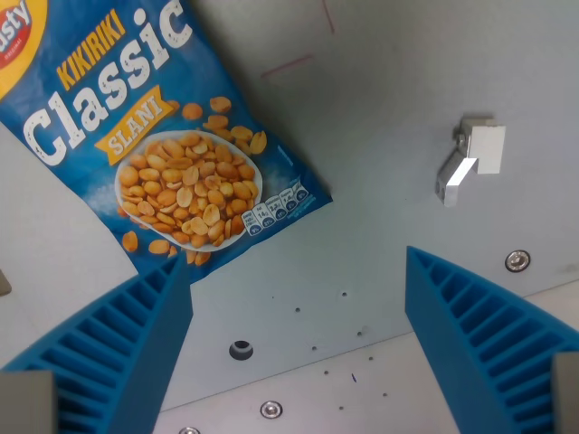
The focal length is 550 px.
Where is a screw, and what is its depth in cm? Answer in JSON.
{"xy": [517, 261], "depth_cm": 39.0}
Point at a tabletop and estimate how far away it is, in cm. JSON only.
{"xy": [389, 208], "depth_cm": 37.1}
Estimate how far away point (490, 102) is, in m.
0.342
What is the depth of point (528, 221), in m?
0.377
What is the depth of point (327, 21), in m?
0.318
